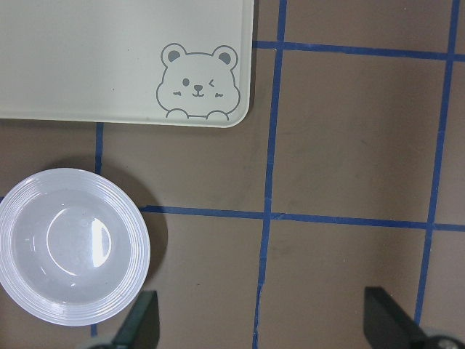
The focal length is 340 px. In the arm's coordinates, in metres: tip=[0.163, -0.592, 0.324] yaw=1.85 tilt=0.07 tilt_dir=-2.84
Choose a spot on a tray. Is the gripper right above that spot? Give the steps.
Tray: pixel (109, 58)
Spot straight below the gripper: (243, 205)
Gap right in the picture ≈ -0.181 m
Gap up in the picture ≈ 0.207 m
Picture right, in the arm's axes = (cos(yaw), sin(yaw)) = (cos(1.85), sin(1.85)) = (-0.276, 0.961)
Picture up, in the arm's axes = (-sin(yaw), cos(yaw)) = (-0.961, -0.276)
Move = gap right × picture right + gap up × picture up = -0.181 × (-0.276, 0.961) + 0.207 × (-0.961, -0.276) = (-0.149, -0.231) m
Goal = tip + move = (0.163, -0.592) + (-0.149, -0.231) = (0.014, -0.823) m
Distance to move = √((-0.149)² + (-0.231)²) = 0.275 m
Lined up (within 0.02 m)? 0.275 ≥ 0.02, so no
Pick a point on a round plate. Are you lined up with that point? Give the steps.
Round plate: pixel (68, 254)
Spot straight below the gripper: (243, 205)
Gap right in the picture ≈ -0.253 m
Gap up in the picture ≈ -0.065 m
Picture right, in the arm's axes = (cos(yaw), sin(yaw)) = (cos(1.85), sin(1.85)) = (-0.276, 0.961)
Picture up, in the arm's axes = (-sin(yaw), cos(yaw)) = (-0.961, -0.276)
Move = gap right × picture right + gap up × picture up = -0.253 × (-0.276, 0.961) + (-0.065) × (-0.961, -0.276) = (0.132, -0.225) m
Goal = tip + move = (0.163, -0.592) + (0.132, -0.225) = (0.295, -0.817) m
Distance to move = √(0.132² + (-0.225)²) = 0.261 m
Lined up (within 0.02 m)? 0.261 ≥ 0.02, so no
